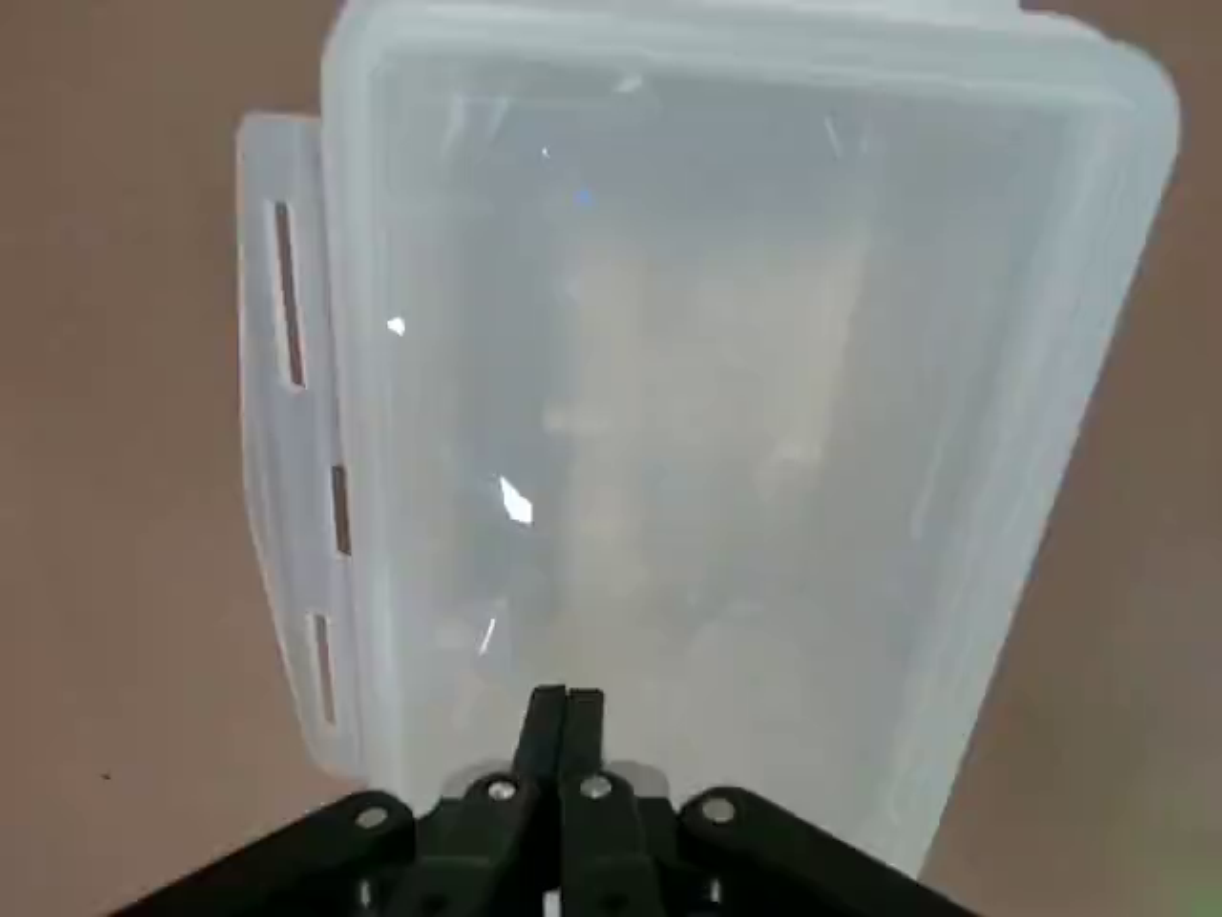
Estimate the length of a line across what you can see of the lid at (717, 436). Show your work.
Actual size ~ 26.7 cm
Endpoints: (342, 432), (1071, 441)
Apparent size = sqrt((1071 - 342)**2 + (441 - 432)**2) = 729 px
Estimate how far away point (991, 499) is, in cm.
27.8
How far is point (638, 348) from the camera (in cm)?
24.8
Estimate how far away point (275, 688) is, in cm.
33.1
